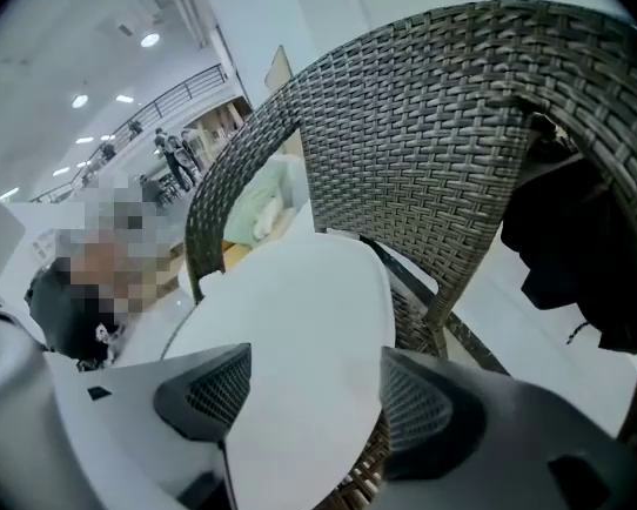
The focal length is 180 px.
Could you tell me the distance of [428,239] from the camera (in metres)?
0.163

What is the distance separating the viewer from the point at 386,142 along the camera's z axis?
0.539ft

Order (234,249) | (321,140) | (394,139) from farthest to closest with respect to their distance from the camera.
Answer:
1. (234,249)
2. (321,140)
3. (394,139)

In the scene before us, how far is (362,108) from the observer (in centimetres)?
16.6

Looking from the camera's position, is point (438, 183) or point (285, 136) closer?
point (438, 183)

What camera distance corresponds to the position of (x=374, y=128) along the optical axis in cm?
16.8

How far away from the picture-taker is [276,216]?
67.7 cm

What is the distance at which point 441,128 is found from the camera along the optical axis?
0.111 metres

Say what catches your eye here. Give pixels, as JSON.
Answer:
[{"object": "railing", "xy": [173, 99]}]

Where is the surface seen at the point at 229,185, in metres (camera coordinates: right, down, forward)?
(-0.166, -0.132, 0.301)

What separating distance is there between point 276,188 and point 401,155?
68.8 centimetres

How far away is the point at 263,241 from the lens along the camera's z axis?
25.54 inches

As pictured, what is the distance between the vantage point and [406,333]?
205 mm

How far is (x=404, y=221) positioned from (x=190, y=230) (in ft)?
1.188

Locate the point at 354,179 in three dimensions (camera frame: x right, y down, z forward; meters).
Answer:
(0.047, -0.099, 0.219)

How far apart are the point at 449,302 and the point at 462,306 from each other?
31.7 cm

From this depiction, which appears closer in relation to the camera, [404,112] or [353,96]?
[404,112]

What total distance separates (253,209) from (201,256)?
0.373 metres
